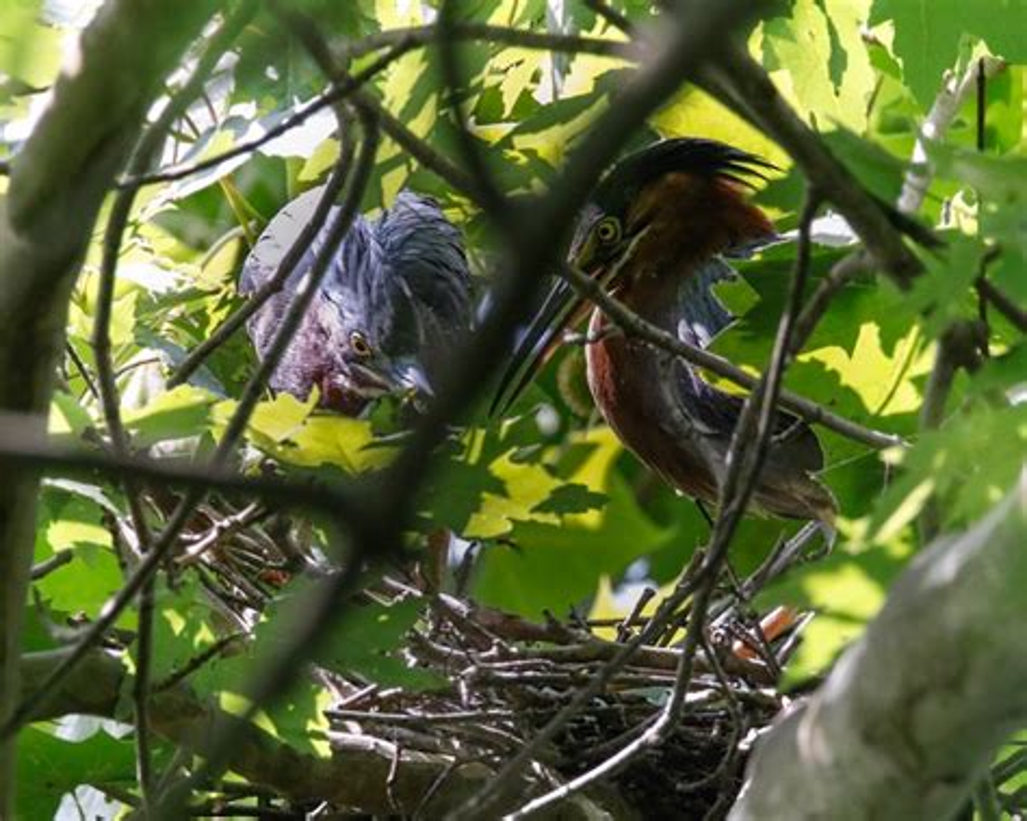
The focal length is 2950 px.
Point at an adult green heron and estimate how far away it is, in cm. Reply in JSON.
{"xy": [674, 291], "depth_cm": 108.0}
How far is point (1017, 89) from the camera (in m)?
0.95
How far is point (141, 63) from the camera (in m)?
0.61
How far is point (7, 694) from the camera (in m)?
0.64
